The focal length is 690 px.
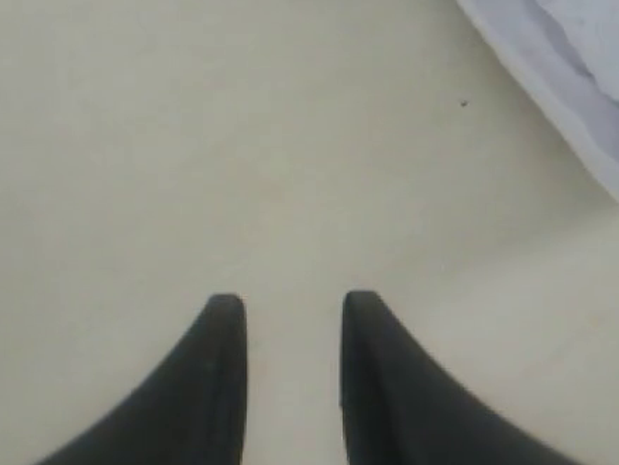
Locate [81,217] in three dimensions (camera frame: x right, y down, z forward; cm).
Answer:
(-11.5, -0.7, 34.6)

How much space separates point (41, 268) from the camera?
0.342m

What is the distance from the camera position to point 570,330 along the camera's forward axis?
36.5 cm

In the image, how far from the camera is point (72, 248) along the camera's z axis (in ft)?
1.130

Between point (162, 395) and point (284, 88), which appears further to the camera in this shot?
point (284, 88)

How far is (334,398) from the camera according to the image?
1.147ft

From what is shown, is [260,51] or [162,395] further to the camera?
[260,51]

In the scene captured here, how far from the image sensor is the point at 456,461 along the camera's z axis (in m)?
0.071

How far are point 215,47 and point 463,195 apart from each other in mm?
151

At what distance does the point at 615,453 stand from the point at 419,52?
0.228 metres

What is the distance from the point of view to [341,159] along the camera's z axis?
36.2cm

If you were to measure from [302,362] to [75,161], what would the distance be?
15.3cm

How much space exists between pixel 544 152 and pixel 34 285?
0.889ft

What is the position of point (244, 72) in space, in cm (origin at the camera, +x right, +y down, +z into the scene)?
(-3.4, -8.4, 36.0)

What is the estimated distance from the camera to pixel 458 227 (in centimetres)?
36.5

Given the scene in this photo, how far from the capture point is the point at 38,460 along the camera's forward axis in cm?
33.5

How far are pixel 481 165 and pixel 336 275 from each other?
97 mm

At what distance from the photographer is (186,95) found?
0.356 m

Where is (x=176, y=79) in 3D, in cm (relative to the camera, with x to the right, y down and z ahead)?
(-6.9, -7.9, 35.6)

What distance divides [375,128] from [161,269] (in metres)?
0.133

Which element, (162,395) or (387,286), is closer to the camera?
(162,395)
